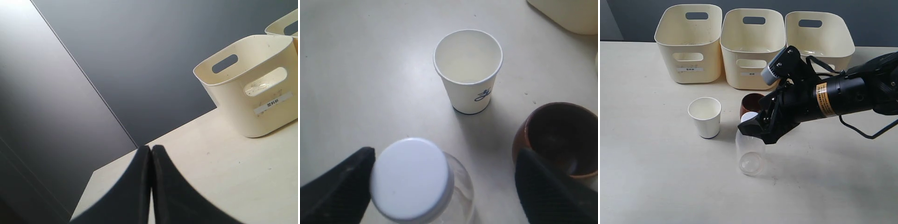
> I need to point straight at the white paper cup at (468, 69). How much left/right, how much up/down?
1.2 in to the right, 0.2 in up
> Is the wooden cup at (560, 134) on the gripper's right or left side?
right
